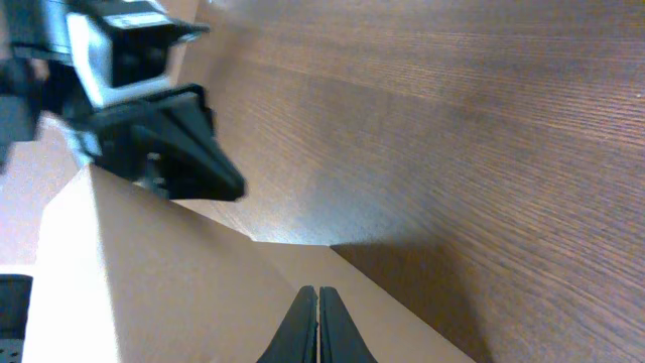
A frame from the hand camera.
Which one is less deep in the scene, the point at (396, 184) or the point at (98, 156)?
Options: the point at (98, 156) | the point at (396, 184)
the point at (98, 156)

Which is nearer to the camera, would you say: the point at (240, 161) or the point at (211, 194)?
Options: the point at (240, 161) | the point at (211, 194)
the point at (211, 194)

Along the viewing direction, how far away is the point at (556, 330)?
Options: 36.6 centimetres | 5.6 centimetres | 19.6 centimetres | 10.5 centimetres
19.6 centimetres

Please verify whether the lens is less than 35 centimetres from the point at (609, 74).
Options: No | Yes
Yes

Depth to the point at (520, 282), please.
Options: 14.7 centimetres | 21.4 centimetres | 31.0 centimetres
21.4 centimetres

